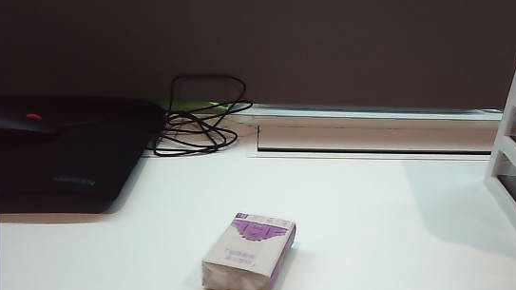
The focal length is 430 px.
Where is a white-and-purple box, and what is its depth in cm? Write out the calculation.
Position in the image: (250, 255)
Edges: (211, 246), (283, 264)
Size in pixels = √((283 - 211)² + (264 - 246)²) = 74 px
Real size ≈ 5.9 cm
Distance = focal length × real size / size in pixels = 430 × 5.9 / 74 = 34.3 cm
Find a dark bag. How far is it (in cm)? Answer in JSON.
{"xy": [64, 154], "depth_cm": 46.0}
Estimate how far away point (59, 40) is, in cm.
62.3
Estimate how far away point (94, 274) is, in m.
0.343
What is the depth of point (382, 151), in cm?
57.9
